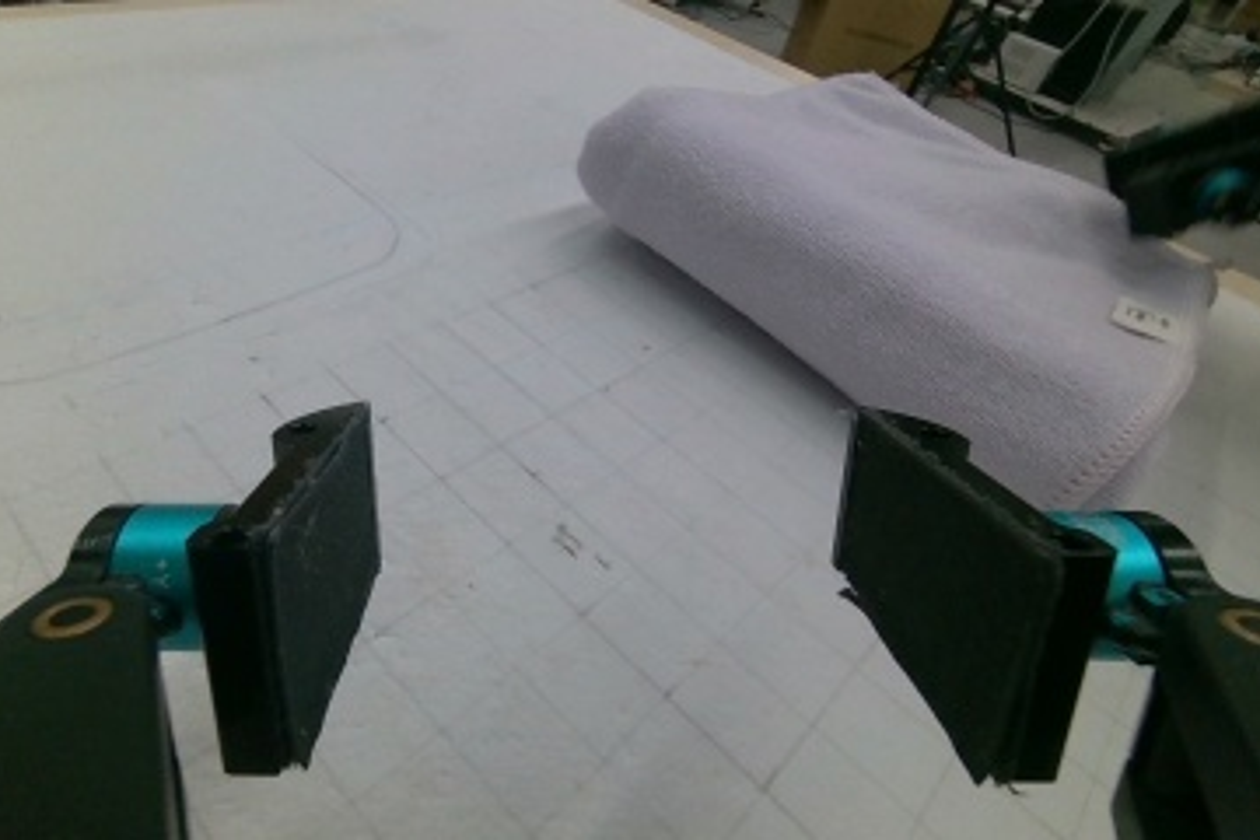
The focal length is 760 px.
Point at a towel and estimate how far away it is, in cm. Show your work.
Location: (918, 246)
Opposite edges: (636, 98), (1174, 405)
Size in pixels = sqrt((1174 - 636)^2 + (405 - 98)^2) = 619 px
Real size ≈ 17.9 cm
Distance from the camera = focal length * real size / size in pixels = 760 * 17.9 / 619 = 22.0 cm
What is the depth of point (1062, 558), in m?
0.07
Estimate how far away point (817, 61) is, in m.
2.58
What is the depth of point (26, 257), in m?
0.21
